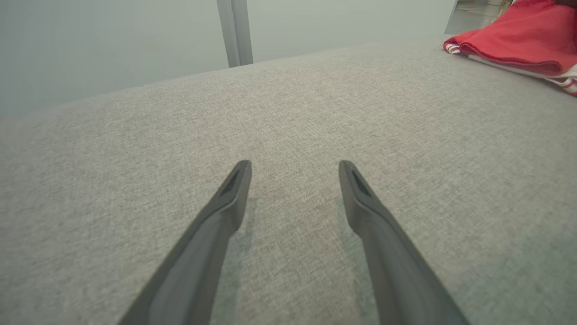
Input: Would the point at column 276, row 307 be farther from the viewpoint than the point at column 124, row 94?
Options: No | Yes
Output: No
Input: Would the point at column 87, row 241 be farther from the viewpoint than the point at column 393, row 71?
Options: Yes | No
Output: No
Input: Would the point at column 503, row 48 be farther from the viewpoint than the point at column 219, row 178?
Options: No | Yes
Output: Yes
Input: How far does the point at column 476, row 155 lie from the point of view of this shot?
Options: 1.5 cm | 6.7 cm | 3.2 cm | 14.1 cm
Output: 14.1 cm
